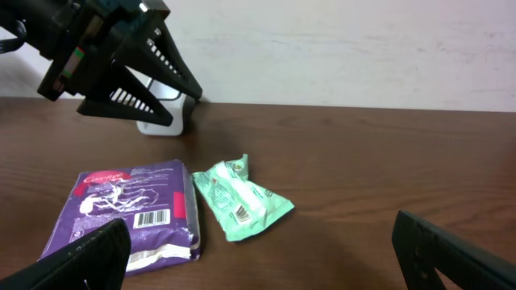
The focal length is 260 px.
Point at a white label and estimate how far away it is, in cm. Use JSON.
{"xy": [156, 217], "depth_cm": 24.4}
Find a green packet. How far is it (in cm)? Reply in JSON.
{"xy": [247, 206], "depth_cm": 28.7}
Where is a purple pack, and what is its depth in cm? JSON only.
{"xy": [143, 194], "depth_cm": 26.7}
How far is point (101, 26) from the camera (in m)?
0.18
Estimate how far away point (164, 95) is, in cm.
48.2
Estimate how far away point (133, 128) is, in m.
0.52
